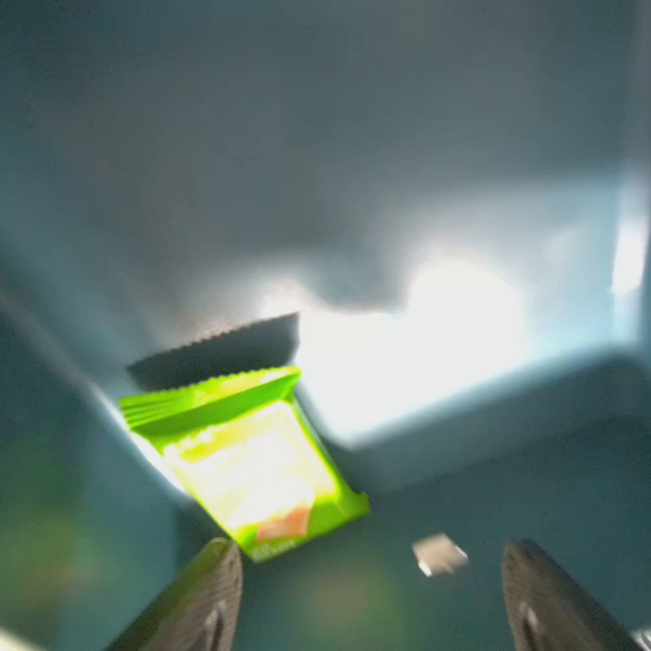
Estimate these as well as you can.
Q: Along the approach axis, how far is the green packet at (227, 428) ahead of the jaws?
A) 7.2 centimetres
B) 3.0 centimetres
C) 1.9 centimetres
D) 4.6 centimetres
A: D) 4.6 centimetres
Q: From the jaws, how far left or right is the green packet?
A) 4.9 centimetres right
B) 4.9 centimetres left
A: B) 4.9 centimetres left
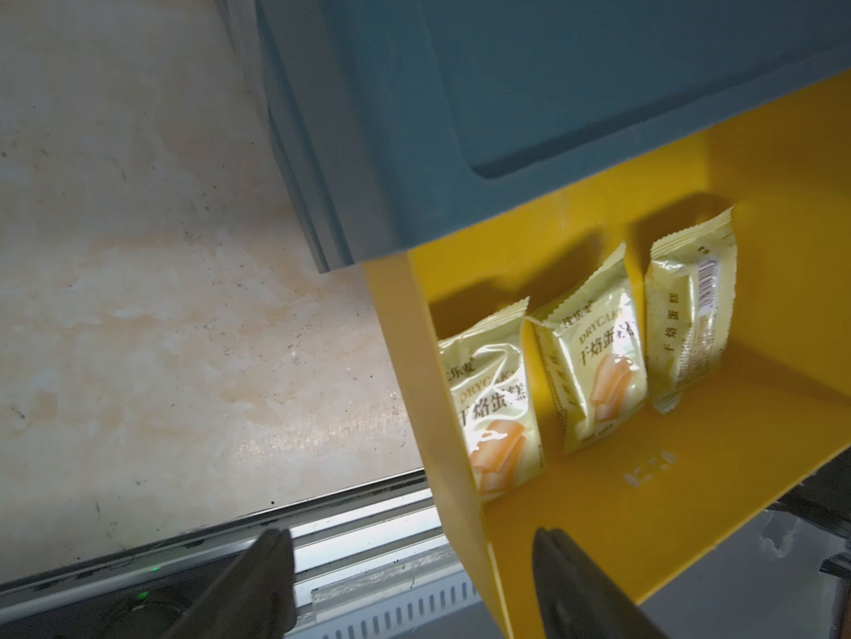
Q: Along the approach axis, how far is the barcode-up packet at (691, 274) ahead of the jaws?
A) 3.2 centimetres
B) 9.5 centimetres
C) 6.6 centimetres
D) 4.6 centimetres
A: B) 9.5 centimetres
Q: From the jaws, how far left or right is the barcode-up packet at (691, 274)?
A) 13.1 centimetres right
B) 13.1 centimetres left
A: A) 13.1 centimetres right
